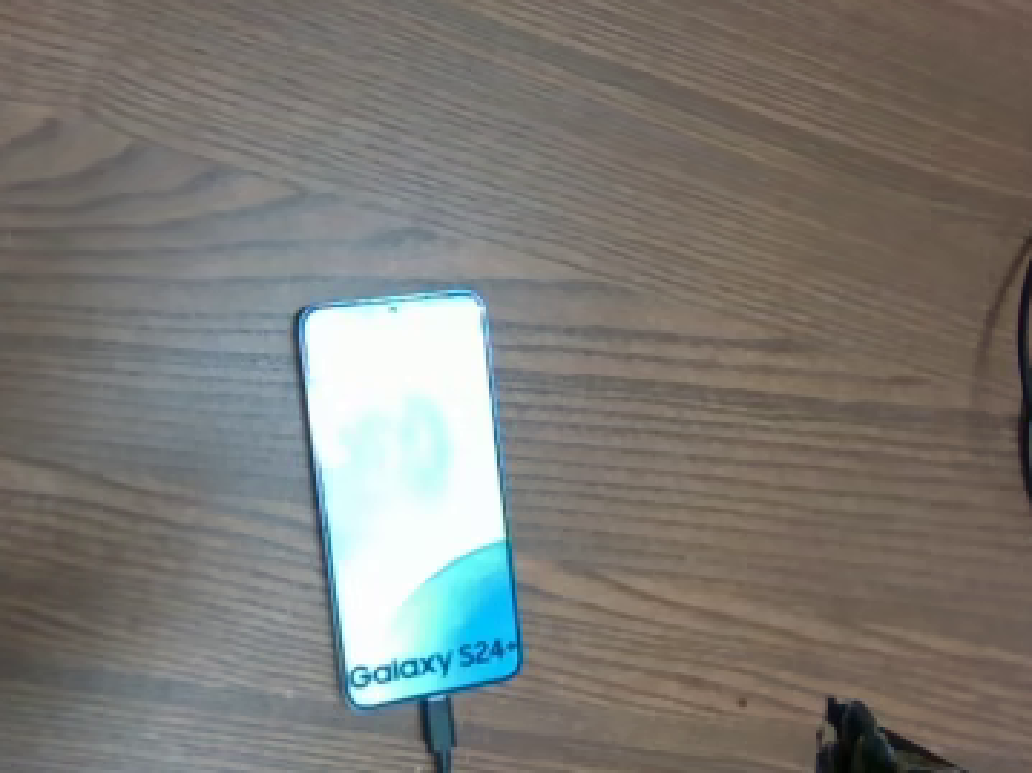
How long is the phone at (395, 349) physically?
15.5 cm
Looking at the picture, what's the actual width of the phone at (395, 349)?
7.5 cm
